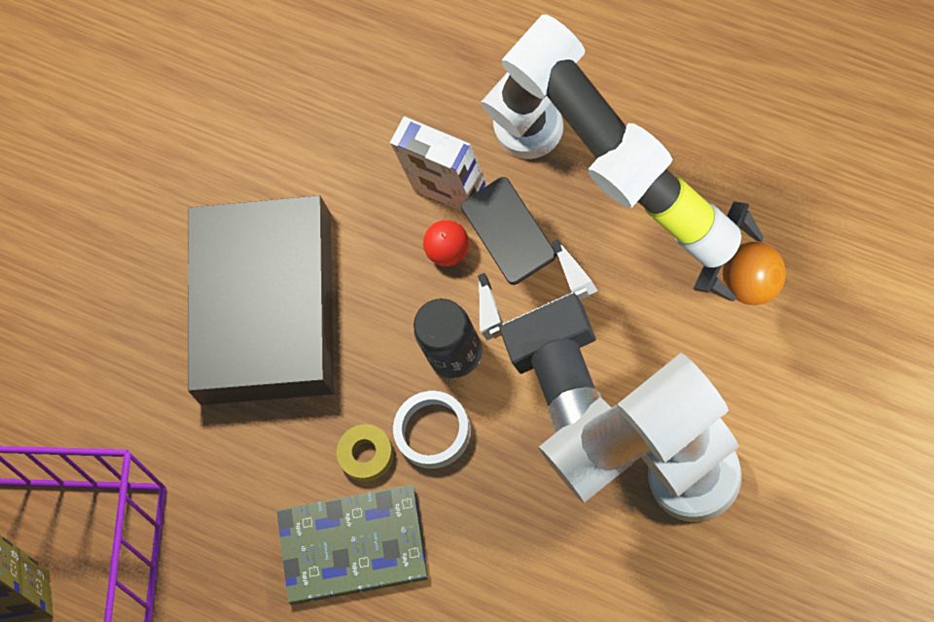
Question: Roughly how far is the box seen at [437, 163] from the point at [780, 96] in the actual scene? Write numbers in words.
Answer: forty-eight centimetres

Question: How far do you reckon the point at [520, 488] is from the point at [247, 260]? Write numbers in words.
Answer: forty-seven centimetres

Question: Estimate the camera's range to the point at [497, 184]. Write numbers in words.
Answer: three hundred forty-two centimetres

